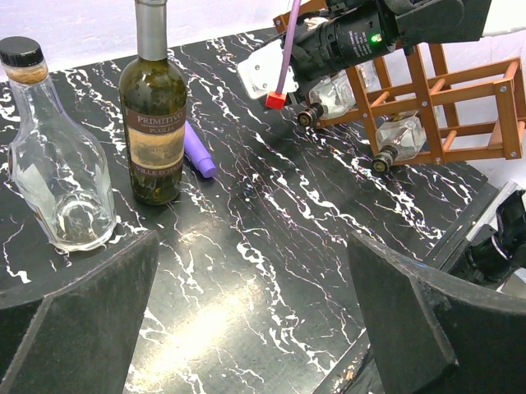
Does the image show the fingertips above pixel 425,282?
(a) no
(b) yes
(b) yes
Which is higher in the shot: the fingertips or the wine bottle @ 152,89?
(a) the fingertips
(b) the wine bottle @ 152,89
(b) the wine bottle @ 152,89
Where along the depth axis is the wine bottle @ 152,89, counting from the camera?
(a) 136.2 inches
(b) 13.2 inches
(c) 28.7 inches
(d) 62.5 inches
(b) 13.2 inches
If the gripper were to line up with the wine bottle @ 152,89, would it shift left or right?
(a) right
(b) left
(b) left
